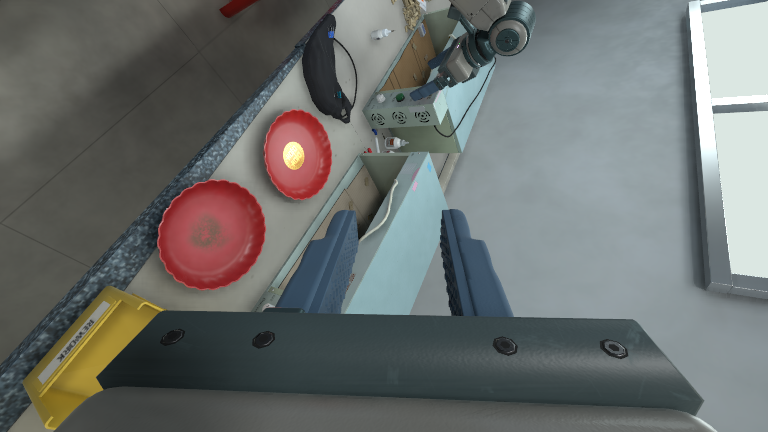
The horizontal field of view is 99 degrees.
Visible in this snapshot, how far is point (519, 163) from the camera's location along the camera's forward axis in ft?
4.492

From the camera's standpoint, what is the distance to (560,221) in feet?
3.740

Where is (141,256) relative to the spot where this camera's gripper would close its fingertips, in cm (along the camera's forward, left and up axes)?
(36.6, 39.5, -5.9)

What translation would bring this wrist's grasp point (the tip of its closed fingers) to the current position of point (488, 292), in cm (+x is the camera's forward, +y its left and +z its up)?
(-6.3, -2.4, -1.8)

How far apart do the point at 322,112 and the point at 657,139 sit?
3.913ft

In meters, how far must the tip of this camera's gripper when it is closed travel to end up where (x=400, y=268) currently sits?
0.627

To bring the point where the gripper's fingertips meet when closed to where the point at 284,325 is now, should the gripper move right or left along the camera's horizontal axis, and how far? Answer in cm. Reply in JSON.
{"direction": "left", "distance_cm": 3.0}

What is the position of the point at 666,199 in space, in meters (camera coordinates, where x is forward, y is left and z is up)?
(1.046, -0.893, 0.052)

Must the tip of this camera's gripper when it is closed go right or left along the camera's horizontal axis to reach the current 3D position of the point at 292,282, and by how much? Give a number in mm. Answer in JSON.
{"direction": "left", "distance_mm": 38}

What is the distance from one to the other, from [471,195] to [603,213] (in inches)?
18.12

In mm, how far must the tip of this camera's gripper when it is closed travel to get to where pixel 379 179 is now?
850

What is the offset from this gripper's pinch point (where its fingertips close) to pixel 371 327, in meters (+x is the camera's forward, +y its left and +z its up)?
(-0.091, 0.010, -0.019)

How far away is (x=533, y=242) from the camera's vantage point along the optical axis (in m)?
1.131

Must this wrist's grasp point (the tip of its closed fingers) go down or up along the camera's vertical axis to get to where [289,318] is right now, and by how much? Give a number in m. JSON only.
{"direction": "down", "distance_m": 0.018}

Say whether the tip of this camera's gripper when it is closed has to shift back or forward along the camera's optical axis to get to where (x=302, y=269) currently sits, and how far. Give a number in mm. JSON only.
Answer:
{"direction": "back", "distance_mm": 47}

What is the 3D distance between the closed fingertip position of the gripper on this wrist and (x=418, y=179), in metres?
0.660

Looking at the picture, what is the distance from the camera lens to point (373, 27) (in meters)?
0.971

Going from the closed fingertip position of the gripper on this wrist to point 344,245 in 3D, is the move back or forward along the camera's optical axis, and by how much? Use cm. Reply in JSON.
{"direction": "back", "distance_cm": 3.0}

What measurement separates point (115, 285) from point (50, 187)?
714 mm

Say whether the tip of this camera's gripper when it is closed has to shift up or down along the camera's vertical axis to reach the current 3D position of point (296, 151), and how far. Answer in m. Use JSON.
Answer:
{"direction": "up", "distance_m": 0.155}
